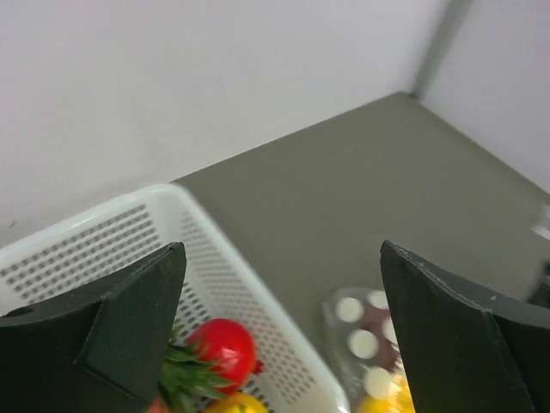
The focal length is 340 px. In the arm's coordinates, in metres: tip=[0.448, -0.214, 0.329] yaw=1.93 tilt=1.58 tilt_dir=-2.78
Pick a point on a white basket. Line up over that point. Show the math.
White basket: at (101, 240)
Spot straight below the gripper: (259, 396)
Error right in the picture ≈ -0.200 m
Error up in the picture ≈ 0.145 m
Picture right, in the arm's axes = (cos(yaw), sin(yaw)) = (cos(1.93), sin(1.93)) = (-0.352, 0.936)
Picture up, in the arm's axes = (-sin(yaw), cos(yaw)) = (-0.936, -0.352)
Move = error right · picture right + error up · picture up = -0.200 · (-0.352, 0.936) + 0.145 · (-0.936, -0.352) = (-0.065, -0.238) m
New position = tip + move = (0.448, -0.214) + (-0.065, -0.238) = (0.383, -0.452) m
Length of the move = √((-0.065)² + (-0.238)²) = 0.247 m
Already lined up (within 0.02 m)? 0.247 ≥ 0.02, so no
